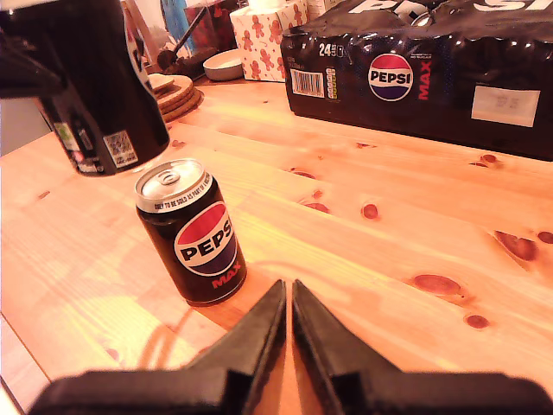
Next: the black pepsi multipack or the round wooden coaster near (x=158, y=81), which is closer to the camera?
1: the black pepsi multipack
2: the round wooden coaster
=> 1
